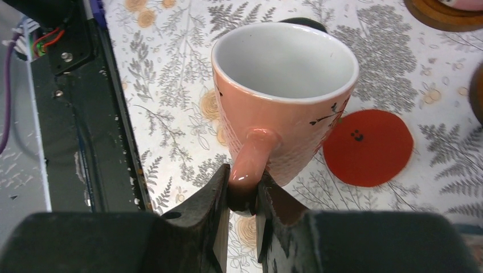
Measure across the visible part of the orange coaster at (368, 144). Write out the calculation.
Physical size ≈ 8.5 cm
Edge pixels: (338, 177), (399, 117)
Size in the image = √((399 − 338)² + (177 − 117)²) = 86 px
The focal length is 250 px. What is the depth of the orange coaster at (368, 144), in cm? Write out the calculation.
Depth = focal length × physical size / size in the image = 250 × 8.5 / 86 = 24.7 cm
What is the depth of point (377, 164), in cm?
24.1
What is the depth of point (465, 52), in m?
0.24
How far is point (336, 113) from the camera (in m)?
0.13
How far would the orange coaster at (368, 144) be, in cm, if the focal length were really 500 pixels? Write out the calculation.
Depth = focal length × physical size / size in the image = 500 × 8.5 / 86 = 49.4 cm
